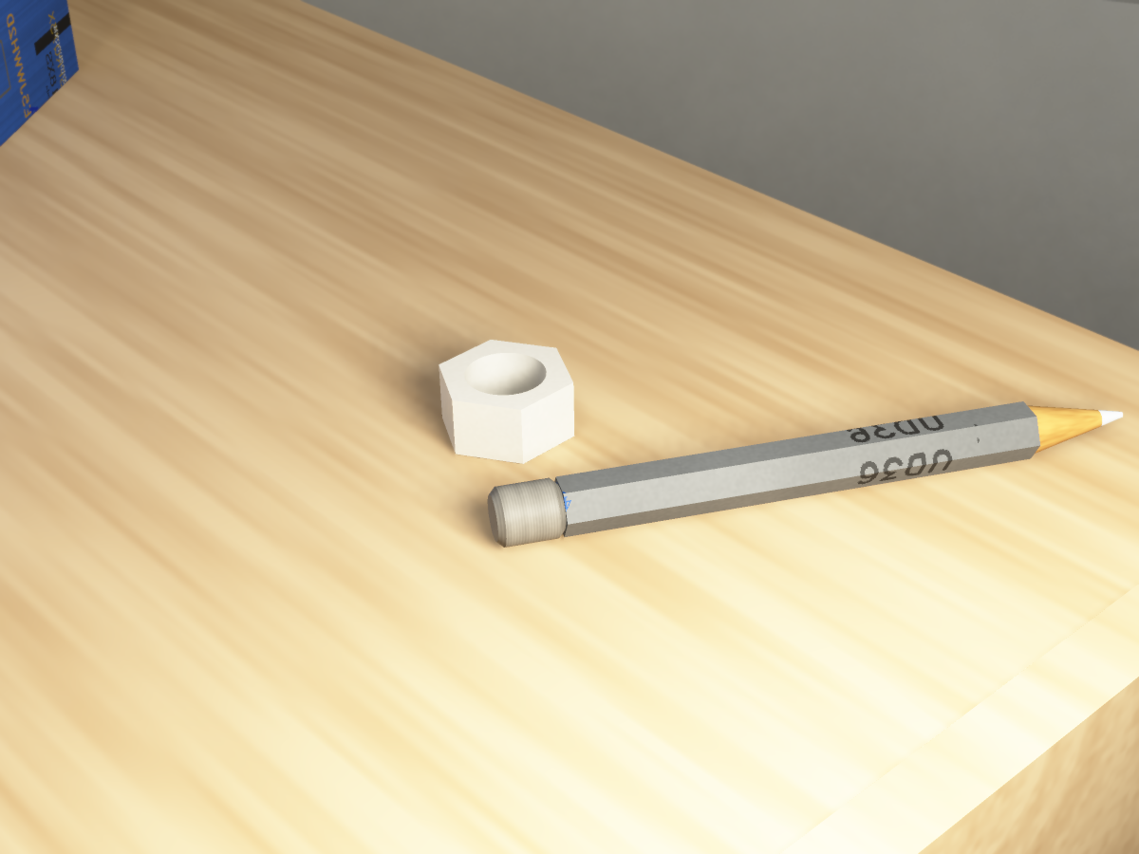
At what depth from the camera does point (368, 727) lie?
0.23 metres

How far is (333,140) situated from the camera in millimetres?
388

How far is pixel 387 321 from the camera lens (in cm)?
32.1

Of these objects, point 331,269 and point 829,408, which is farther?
point 331,269

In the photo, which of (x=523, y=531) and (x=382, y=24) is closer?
(x=523, y=531)

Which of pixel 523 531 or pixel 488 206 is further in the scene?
pixel 488 206

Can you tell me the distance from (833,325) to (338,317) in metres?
0.09

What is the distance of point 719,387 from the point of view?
301 mm

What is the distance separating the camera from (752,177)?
90.9cm

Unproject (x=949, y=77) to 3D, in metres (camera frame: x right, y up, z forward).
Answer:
(0.176, 0.162, 0.844)

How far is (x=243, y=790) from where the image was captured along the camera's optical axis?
22.3 centimetres

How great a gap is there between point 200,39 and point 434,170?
3.89 inches

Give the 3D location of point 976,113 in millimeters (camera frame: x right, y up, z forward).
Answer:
(190, 146, 848)

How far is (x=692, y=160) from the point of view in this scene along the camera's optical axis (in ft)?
3.01

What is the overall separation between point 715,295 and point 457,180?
0.230ft

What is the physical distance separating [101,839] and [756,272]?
16.7 cm

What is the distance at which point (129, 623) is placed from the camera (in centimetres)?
25.1

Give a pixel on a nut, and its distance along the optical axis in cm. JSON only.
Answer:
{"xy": [507, 416], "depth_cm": 27.8}
